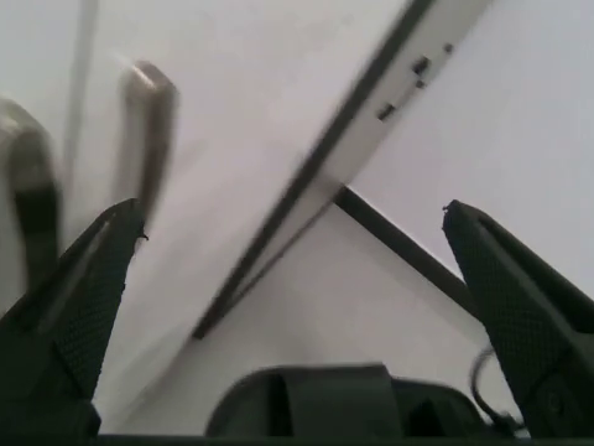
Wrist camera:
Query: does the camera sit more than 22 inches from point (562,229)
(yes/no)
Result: Yes.
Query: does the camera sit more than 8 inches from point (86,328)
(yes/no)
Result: No.
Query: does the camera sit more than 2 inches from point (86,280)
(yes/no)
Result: Yes.
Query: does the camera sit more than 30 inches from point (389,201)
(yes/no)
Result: Yes.
